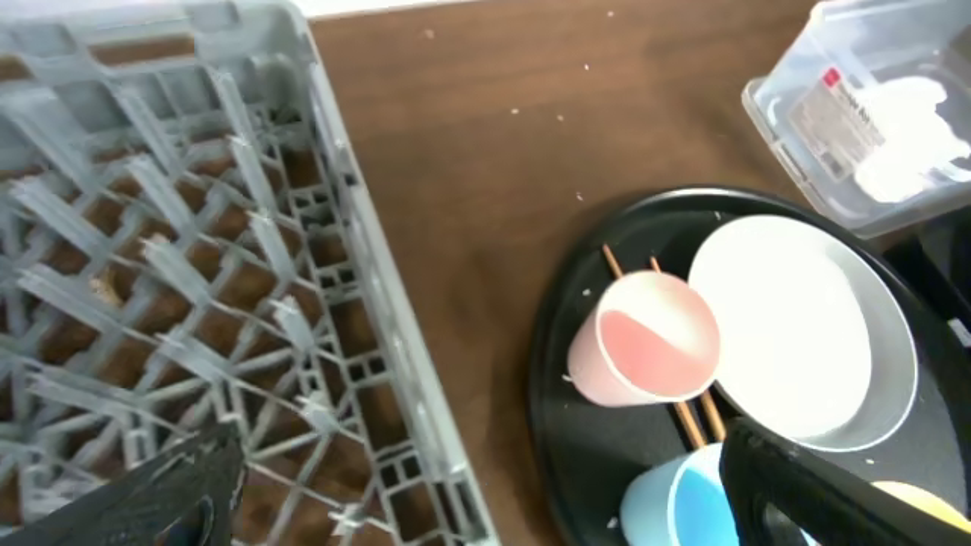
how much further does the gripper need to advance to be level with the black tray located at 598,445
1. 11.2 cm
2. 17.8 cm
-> 2
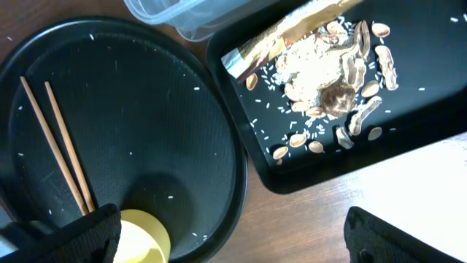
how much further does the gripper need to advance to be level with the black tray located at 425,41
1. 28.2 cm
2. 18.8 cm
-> 2
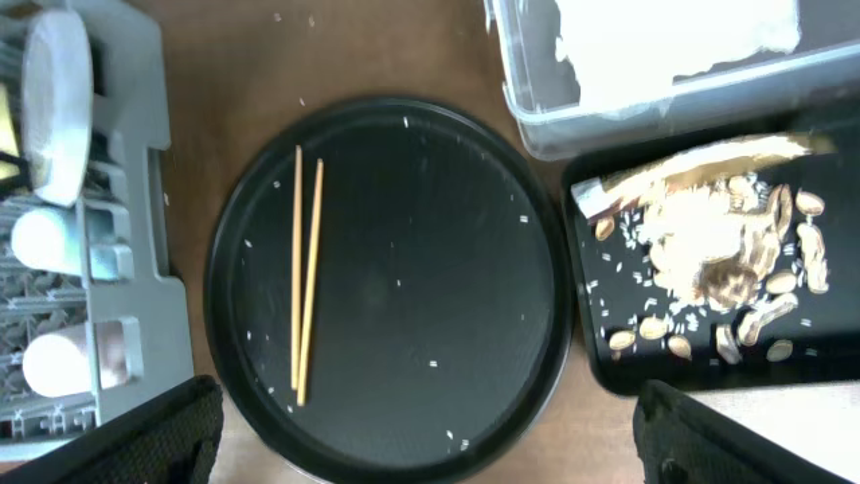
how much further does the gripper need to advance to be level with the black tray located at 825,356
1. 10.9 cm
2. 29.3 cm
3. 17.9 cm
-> 3
